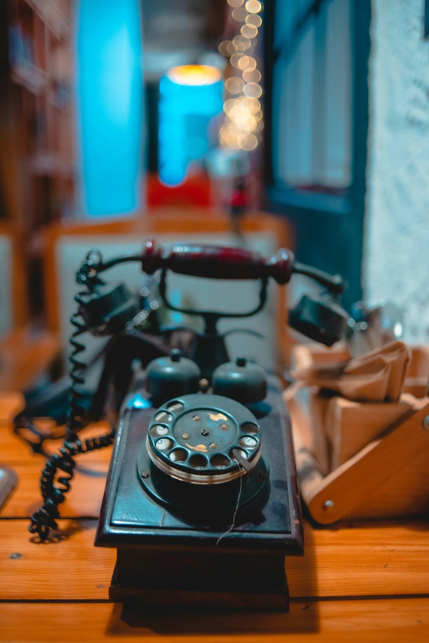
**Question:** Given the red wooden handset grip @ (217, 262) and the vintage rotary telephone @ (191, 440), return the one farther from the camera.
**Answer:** The red wooden handset grip is further away.

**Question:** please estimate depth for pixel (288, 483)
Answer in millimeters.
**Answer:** The camera is 620 millimeters from pixel (288, 483).

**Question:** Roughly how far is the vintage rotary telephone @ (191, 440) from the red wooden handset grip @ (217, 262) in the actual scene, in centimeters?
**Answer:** ~19 centimeters

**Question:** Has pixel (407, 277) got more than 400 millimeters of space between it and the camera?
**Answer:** Yes

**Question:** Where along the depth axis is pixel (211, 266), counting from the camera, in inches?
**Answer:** 28 inches.

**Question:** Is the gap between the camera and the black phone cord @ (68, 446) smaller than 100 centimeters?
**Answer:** Yes

